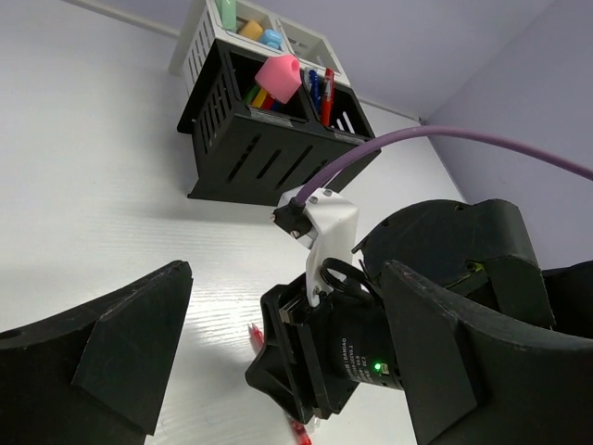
Q: I need to know: is point (453, 104) over 70 cm from the camera?
A: yes
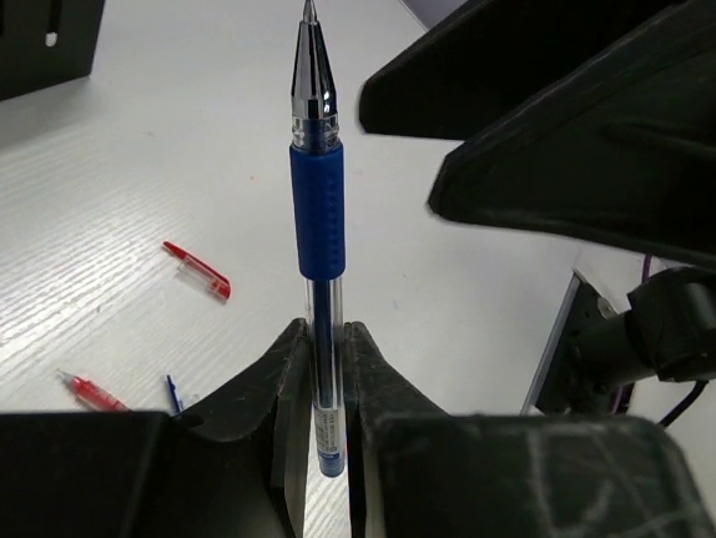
Q: I need to know: is point (686, 368) over 15 cm from the camera?
A: yes
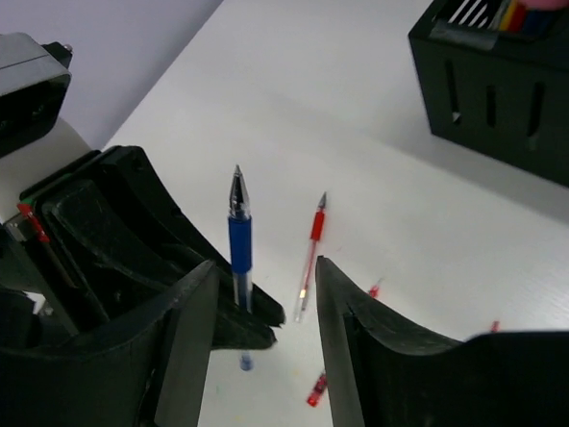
Q: I need to know: is point (457, 291) over 10 cm from the camera?
A: yes
